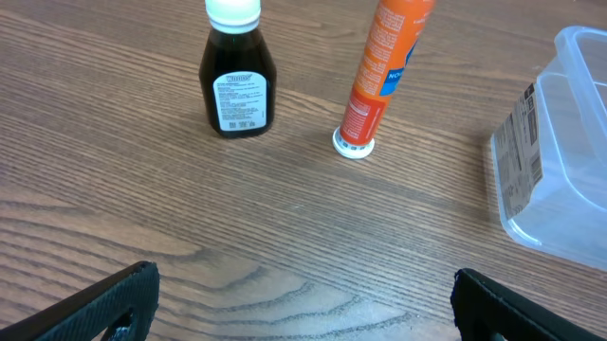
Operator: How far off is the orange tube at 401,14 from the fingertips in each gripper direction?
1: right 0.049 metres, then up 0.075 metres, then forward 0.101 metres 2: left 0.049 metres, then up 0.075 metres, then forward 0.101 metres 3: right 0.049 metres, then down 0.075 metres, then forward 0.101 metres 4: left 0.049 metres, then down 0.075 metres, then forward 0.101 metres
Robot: 1
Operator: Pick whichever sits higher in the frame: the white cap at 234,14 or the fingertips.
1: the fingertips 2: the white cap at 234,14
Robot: 2
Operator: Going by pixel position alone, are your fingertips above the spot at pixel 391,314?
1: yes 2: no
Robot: 1
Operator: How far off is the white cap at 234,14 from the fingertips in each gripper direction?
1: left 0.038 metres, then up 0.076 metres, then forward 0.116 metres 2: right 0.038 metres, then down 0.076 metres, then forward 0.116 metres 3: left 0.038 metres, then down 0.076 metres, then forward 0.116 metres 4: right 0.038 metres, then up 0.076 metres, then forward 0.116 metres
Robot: 1
